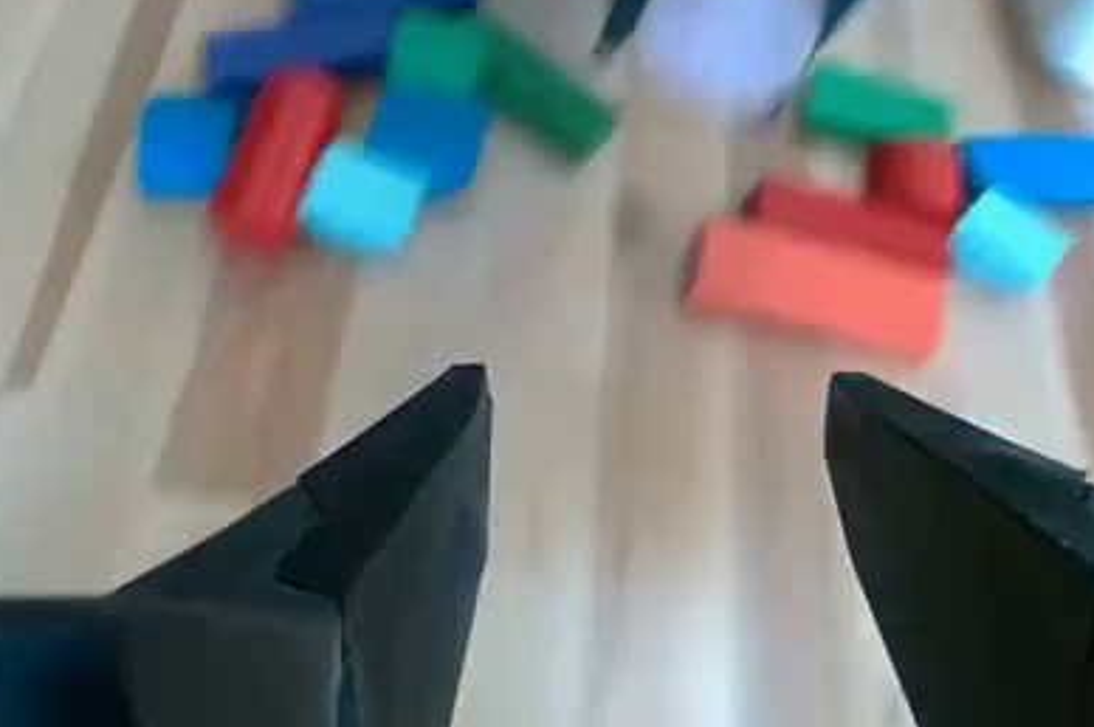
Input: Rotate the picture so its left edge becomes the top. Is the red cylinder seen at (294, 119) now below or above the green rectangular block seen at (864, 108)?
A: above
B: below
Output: A
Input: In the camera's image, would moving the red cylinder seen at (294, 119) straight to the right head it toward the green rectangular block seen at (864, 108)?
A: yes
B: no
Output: A
